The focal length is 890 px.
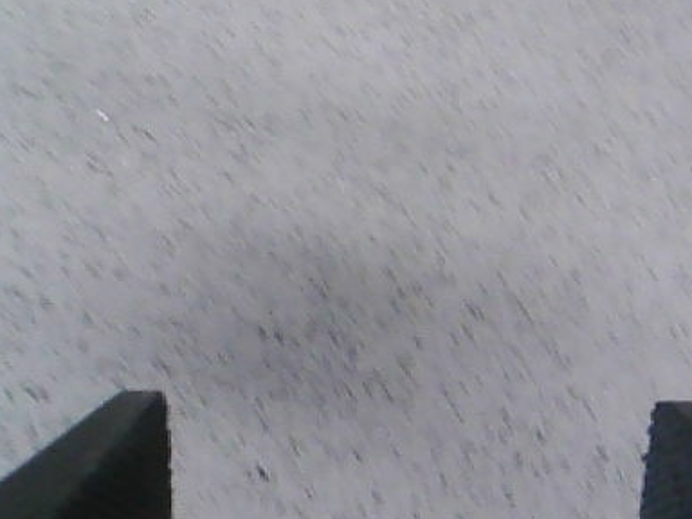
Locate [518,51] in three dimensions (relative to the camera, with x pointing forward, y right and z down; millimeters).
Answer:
(380, 75, -90)

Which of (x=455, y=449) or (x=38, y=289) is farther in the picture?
(x=38, y=289)

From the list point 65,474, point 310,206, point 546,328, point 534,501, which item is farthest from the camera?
point 310,206

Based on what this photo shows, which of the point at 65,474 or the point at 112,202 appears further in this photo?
the point at 112,202

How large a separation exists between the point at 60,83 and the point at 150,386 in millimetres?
137

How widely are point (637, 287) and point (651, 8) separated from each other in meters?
0.14

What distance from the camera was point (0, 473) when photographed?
0.31 metres

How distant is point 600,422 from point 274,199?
15.0 cm

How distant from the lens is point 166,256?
34.3 centimetres

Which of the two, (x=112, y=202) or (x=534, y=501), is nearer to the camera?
(x=534, y=501)

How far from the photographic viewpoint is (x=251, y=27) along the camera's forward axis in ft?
1.26

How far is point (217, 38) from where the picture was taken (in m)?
0.38

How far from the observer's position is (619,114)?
0.37 metres

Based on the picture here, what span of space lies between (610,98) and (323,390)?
0.17 m

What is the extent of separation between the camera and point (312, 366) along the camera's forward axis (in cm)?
32.5

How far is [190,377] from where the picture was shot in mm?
324

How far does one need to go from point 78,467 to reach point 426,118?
0.955 feet

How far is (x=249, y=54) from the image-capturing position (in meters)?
0.38

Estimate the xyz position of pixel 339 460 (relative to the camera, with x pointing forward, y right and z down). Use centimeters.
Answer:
(31.1, -0.2, 7.0)

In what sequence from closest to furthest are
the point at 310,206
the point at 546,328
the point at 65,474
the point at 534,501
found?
1. the point at 65,474
2. the point at 534,501
3. the point at 546,328
4. the point at 310,206

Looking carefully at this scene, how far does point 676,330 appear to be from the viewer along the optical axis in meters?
0.33

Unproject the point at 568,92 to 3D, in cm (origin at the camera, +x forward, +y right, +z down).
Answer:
(37.1, 9.5, -7.1)

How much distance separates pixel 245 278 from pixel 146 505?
232mm
